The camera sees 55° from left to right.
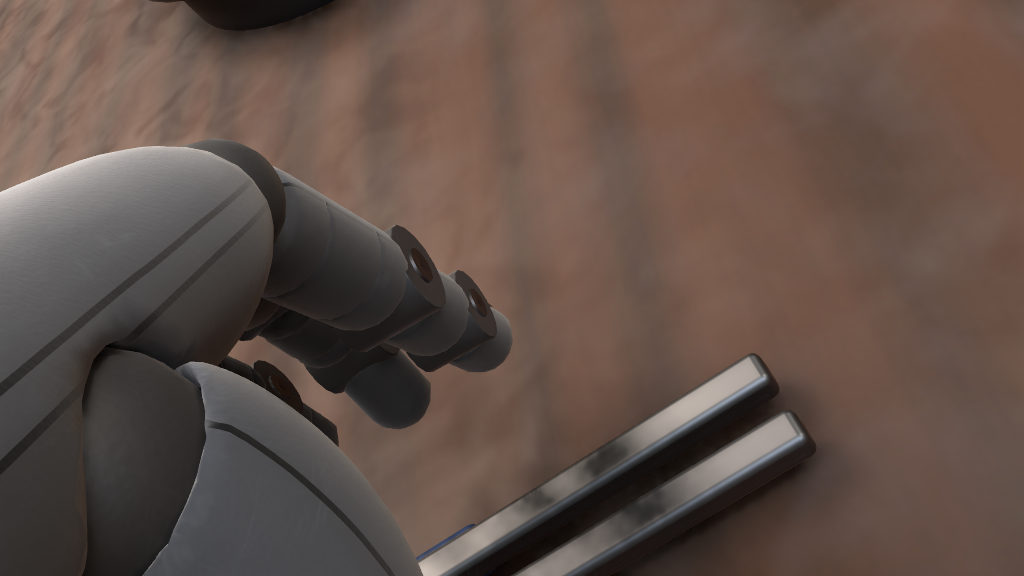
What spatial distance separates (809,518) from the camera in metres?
0.19

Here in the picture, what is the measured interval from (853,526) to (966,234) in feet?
0.22

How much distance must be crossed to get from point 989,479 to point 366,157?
0.771ft

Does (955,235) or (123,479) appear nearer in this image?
(123,479)

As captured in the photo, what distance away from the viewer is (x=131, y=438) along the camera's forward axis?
0.264 ft

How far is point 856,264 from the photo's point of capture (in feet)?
0.71

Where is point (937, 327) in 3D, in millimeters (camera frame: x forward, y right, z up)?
(199, 86, -8)

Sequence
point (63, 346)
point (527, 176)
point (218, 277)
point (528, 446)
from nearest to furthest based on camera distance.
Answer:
point (63, 346), point (218, 277), point (528, 446), point (527, 176)

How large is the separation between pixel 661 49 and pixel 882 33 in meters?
0.07

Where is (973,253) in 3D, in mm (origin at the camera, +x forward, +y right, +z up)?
(203, 96, 7)

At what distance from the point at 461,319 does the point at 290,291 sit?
4.7 centimetres

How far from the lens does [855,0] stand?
0.26 m

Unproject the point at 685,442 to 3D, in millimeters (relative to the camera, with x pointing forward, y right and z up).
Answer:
(207, 37, -33)

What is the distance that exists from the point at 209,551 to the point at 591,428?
15.8cm

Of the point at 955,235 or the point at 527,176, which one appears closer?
the point at 955,235

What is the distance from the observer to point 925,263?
8.19 inches

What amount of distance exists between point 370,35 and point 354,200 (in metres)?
0.09

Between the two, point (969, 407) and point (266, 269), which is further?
point (969, 407)

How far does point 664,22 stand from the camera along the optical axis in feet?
0.98

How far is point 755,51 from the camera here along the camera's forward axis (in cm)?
27.0

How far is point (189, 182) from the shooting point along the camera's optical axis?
4.43 inches

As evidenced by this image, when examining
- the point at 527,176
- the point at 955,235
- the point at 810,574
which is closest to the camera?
the point at 810,574

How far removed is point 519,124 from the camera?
311mm
